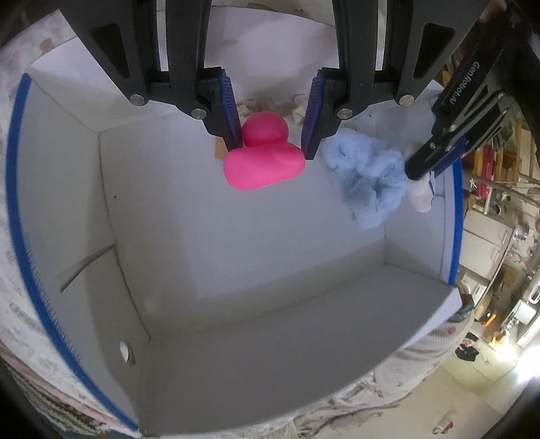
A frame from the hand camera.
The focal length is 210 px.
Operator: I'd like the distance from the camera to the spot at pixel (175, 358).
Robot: Maybe 5.4in.
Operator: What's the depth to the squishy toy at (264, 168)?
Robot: Looks like 3.9in.
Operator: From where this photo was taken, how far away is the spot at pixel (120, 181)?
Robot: It's 5.8in away.
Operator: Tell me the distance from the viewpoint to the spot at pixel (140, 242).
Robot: About 6.2in.
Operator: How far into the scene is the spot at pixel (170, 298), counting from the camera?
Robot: Maybe 6.6in.
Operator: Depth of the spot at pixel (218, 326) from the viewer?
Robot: It's 7.3in away.
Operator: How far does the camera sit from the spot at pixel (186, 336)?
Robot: I'd estimate 6.6in.
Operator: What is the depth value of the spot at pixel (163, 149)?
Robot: 6.3in.
